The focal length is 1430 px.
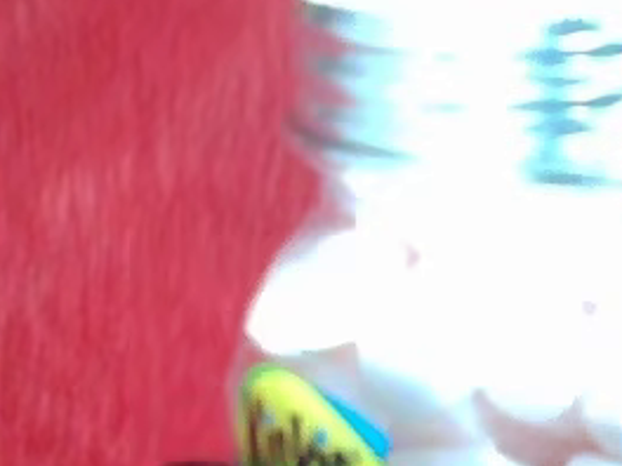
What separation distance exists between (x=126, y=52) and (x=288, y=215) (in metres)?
0.04

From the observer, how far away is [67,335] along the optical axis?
23.6 cm

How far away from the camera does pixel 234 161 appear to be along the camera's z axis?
0.757ft

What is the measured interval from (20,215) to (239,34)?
1.79 inches

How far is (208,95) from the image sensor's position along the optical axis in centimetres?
22.9

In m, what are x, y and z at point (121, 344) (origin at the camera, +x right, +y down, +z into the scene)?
(-0.030, 0.018, 0.236)

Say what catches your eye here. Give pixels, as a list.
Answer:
- bottle (503, 363)

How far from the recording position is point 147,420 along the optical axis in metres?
0.24

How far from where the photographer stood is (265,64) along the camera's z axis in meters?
0.23

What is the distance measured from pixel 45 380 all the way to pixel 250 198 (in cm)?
4.4

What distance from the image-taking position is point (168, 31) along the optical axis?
0.23 meters

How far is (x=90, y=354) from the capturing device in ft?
0.78

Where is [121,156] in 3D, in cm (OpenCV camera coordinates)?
(-3.0, -1.2, 23.2)

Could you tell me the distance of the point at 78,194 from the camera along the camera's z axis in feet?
0.76
